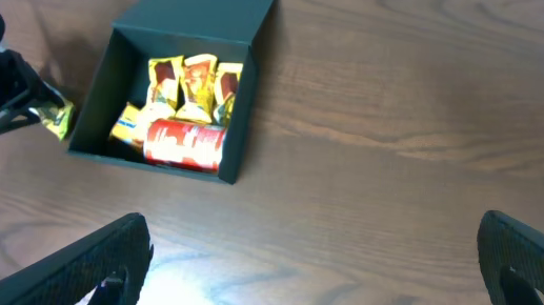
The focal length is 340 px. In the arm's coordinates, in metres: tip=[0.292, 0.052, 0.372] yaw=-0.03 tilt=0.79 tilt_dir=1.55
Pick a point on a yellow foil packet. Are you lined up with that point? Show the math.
Yellow foil packet: pixel (198, 79)
Going straight down, the gripper lands at: (311, 243)
Error right in the image ≈ -0.166 m
Error up in the image ≈ 0.218 m
Image right, in the arm's axes = (cos(yaw), sin(yaw)) = (cos(-0.03), sin(-0.03)) = (1.000, -0.030)
Image up, in the arm's axes = (-sin(yaw), cos(yaw)) = (0.030, 1.000)
Move = error right * image right + error up * image up = -0.166 * (1.000, -0.030) + 0.218 * (0.030, 1.000) = (-0.159, 0.223) m
Goal = tip + move = (0.292, 0.052) + (-0.159, 0.223) = (0.133, 0.275) m
Length of the move = sqrt((-0.159)^2 + 0.223^2) = 0.274 m
Lined up (within 0.02 m)? 0.274 >= 0.02, so no
